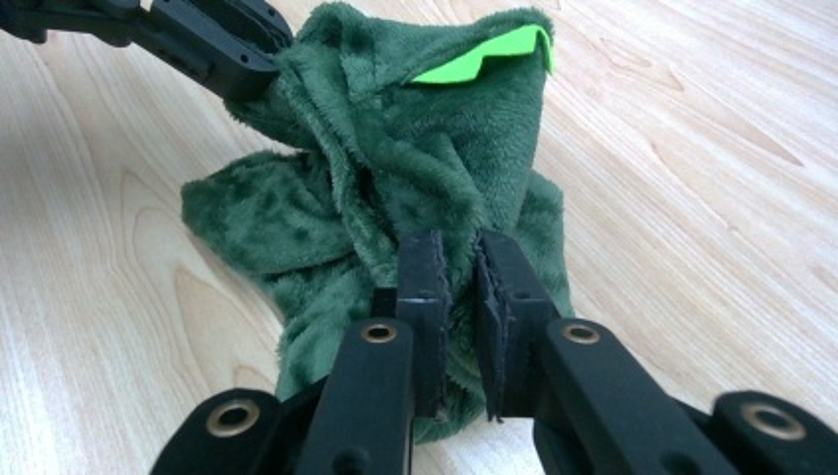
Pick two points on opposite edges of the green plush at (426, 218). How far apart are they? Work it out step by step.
Real size ≈ 14.3 cm
Opposite edges: (200, 236), (560, 208)
Apparent size = sqrt((560 - 200)^2 + (236 - 208)^2) = 361 px
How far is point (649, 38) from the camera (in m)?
0.28
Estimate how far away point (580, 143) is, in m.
0.23
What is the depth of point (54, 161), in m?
0.23
